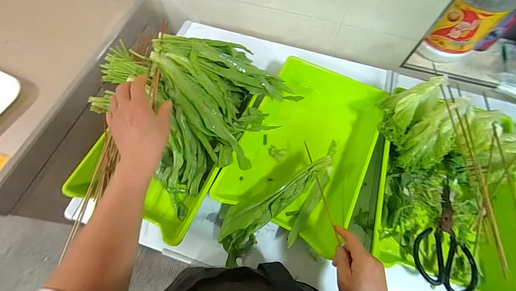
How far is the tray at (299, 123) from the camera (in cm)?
53.9
